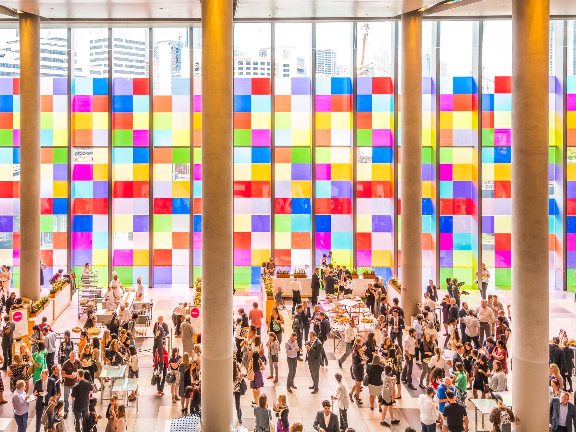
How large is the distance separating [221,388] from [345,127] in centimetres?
1310

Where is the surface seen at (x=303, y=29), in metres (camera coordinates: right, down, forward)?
(0.54, -6.61, 20.82)

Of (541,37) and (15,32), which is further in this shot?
(15,32)

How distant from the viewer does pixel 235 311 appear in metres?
17.2

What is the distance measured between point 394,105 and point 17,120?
44.4 ft

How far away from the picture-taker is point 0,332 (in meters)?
15.6

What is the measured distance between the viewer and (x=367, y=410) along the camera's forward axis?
1155 cm

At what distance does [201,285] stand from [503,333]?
6.82 m

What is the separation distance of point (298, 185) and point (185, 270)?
16.9ft

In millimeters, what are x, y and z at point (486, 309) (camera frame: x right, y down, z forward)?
(4664, 2216, 14051)

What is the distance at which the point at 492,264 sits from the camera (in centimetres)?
2144

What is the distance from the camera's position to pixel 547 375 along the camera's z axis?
10.4 meters

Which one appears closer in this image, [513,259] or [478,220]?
[513,259]

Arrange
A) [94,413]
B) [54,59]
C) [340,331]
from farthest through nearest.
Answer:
[54,59] > [340,331] > [94,413]

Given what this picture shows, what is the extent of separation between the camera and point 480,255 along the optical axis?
21.4 m

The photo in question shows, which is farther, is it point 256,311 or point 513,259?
point 256,311

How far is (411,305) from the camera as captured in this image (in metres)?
17.5

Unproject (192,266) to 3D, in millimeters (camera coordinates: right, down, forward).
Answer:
(-3480, 1852, 21075)

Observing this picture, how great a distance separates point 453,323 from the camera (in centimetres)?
1516

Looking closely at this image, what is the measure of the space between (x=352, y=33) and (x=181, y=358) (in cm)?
1391

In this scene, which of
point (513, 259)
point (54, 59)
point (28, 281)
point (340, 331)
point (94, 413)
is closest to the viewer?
point (94, 413)

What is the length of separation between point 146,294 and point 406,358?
1048cm

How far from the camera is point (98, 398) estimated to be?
38.0 ft
